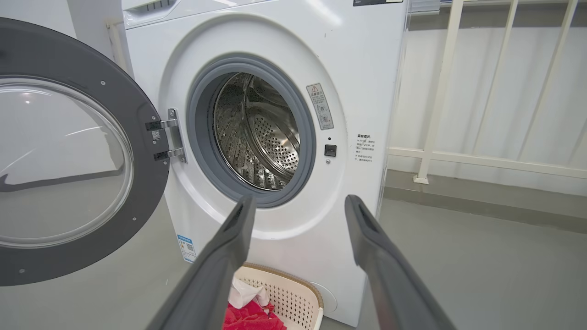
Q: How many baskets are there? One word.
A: One
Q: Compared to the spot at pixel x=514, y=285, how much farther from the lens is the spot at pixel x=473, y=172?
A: 0.468 m
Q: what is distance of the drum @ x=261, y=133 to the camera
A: 0.843 m
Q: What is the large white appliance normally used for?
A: Washing clothes
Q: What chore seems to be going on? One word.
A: Laundry
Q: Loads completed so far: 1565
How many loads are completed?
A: 1565 loads
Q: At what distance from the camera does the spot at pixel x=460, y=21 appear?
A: 0.905 m
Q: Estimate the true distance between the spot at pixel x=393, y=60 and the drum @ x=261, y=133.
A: 0.592 m
